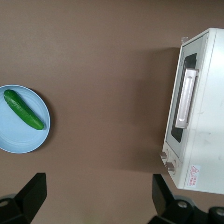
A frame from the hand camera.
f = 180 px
<question>Am I right that pixel [45, 213] is closer to the camera than pixel [111, 74], or not? True or false?</question>
<answer>False</answer>
<question>Am I right that the red-and-white label near [192, 176] is closer to the camera than pixel [47, 168], or not? True or false?</question>
<answer>True</answer>
<question>Depth estimate for pixel [45, 20], please. Report lengths in inches.</question>
<answer>Approx. 21.7 inches</answer>
<question>Report the depth value at pixel [109, 61]. Report lengths in inches.</question>
<answer>Approx. 22.3 inches</answer>
<question>Camera-to-pixel [167, 127] range? Report lengths in inches.</question>
<answer>Approx. 22.6 inches</answer>
<question>Pixel [10, 159] — depth? Report lengths in inches.</question>
<answer>Approx. 24.9 inches</answer>
<question>What distance is there between pixel [45, 213] and pixel [45, 20]? Report lengths in inches.</question>
<answer>Approx. 26.5 inches</answer>
